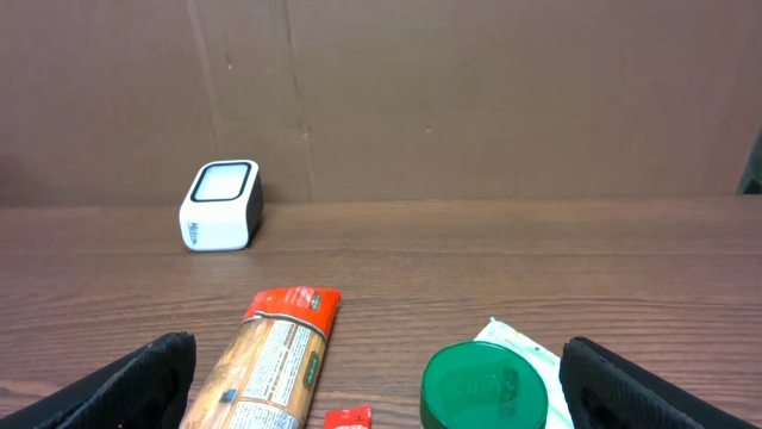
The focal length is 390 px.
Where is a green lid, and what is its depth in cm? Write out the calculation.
Pixel: (482, 386)
Opposite edges: (422, 384), (543, 384)
Apparent size = 543 - 422 = 121 px
Physical size: about 6.2 cm
Distance = focal length * physical size / apparent size = 390 * 6.2 / 121 = 20.0 cm
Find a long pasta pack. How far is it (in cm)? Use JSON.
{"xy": [255, 397], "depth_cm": 26.0}
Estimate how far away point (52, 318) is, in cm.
40.7
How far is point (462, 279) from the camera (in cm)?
42.8
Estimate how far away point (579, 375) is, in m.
0.09
